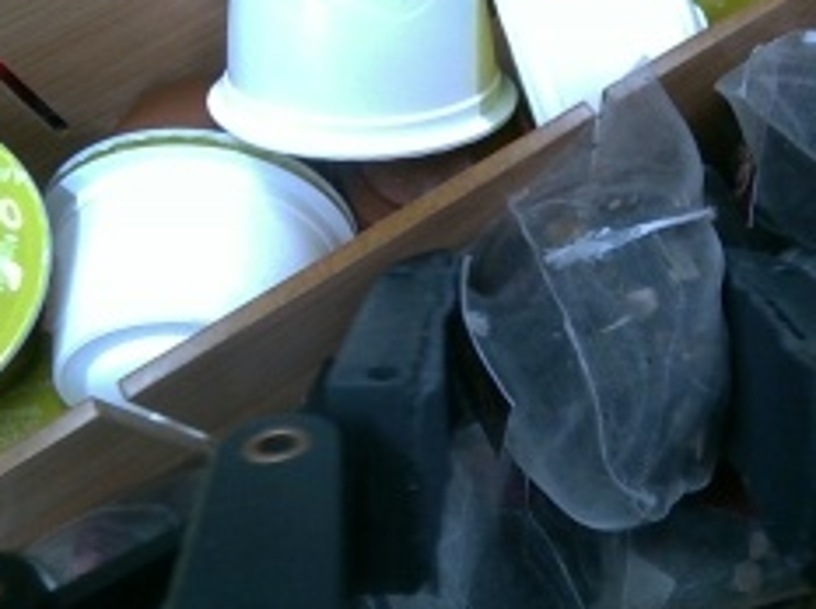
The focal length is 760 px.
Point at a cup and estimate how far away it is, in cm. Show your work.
Pixel: (365, 78)
Edges: (229, 19), (488, 19)
Size in the image = 488 - 229 = 259 px
Physical size ≈ 4.0 cm
Distance = focal length * physical size / size in the image = 760 * 4.0 / 259 = 11.7 cm
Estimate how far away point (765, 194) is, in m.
0.090
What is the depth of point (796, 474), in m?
0.071
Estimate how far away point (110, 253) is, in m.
0.110
